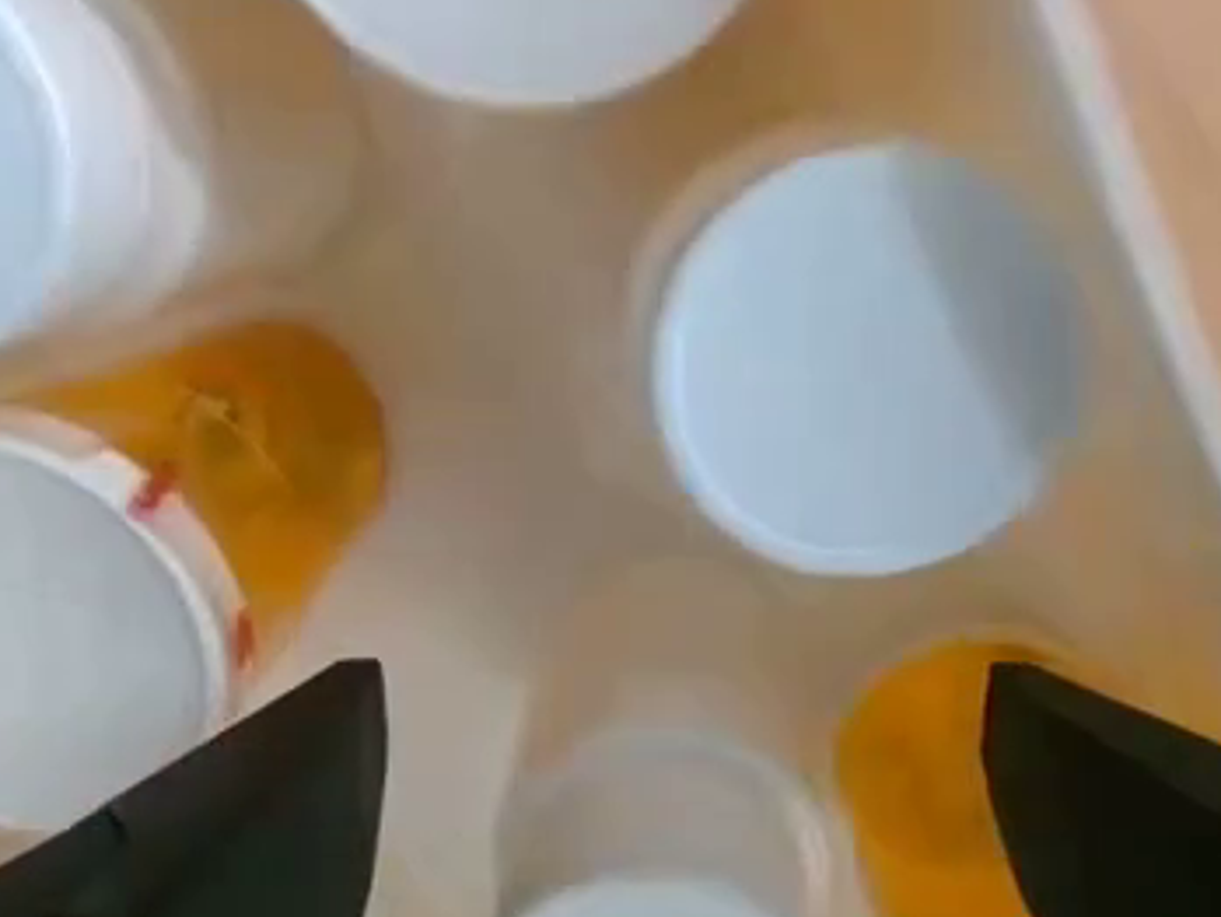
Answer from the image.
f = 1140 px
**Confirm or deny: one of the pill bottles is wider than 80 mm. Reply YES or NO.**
NO

